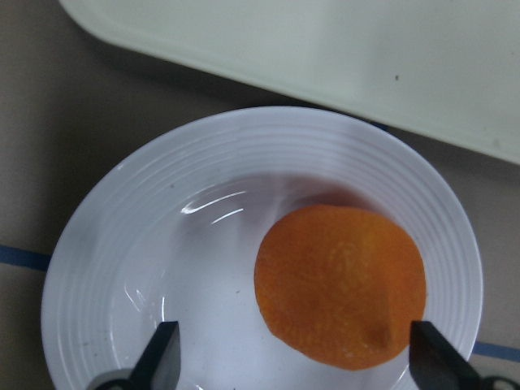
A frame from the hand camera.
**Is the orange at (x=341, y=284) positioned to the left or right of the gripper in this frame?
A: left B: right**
B

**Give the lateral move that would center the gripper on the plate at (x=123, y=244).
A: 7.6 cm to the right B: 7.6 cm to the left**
B

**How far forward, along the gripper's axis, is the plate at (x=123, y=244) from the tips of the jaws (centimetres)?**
1.6 cm

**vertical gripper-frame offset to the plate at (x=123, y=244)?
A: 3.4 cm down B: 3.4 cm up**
B

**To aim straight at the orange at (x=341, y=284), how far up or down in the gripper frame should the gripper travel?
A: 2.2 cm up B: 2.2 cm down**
A

